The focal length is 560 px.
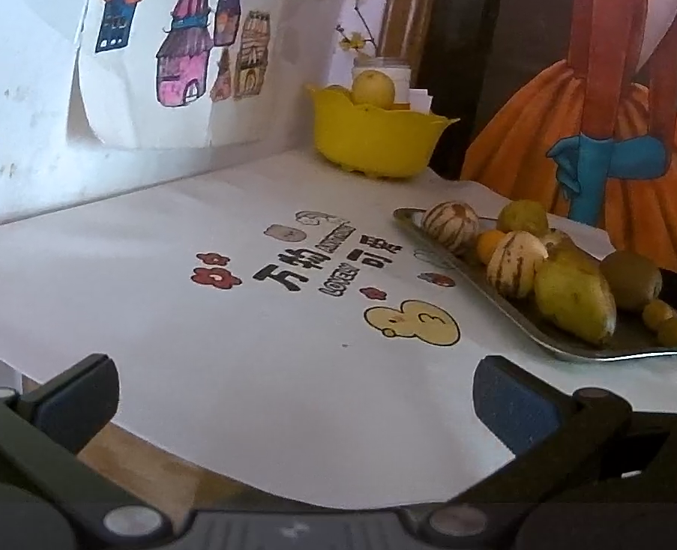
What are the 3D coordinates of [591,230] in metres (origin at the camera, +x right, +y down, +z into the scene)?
(0.377, -0.059, 0.766)

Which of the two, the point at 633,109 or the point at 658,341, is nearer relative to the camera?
the point at 658,341

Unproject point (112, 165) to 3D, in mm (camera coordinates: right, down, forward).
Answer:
(-182, -86, 417)

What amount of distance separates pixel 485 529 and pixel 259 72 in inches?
23.91

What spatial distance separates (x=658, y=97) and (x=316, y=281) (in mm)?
925

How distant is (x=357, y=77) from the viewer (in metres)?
0.667

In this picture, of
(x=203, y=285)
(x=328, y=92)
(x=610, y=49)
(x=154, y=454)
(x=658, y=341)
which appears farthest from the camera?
(x=610, y=49)

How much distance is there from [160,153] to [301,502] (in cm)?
38.2

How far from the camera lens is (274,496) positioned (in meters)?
0.185

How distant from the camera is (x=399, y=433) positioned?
0.764 feet

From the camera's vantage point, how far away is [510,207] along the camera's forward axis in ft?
1.760

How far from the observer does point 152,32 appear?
1.308ft

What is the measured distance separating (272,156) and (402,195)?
182mm

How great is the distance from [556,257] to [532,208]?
158 millimetres

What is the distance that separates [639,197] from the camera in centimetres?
100.1

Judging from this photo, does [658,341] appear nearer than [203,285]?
No

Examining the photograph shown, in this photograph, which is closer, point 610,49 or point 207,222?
point 207,222

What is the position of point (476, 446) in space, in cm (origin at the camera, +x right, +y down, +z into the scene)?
(6.2, 7.7, 23.5)

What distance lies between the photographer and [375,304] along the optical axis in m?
0.360

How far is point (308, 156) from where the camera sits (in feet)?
2.571

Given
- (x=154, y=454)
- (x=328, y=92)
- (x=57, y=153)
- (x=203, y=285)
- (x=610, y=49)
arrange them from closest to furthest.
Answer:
(x=154, y=454) → (x=203, y=285) → (x=57, y=153) → (x=328, y=92) → (x=610, y=49)

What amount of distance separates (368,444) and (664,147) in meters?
1.026

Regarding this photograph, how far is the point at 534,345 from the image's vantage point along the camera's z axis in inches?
13.76
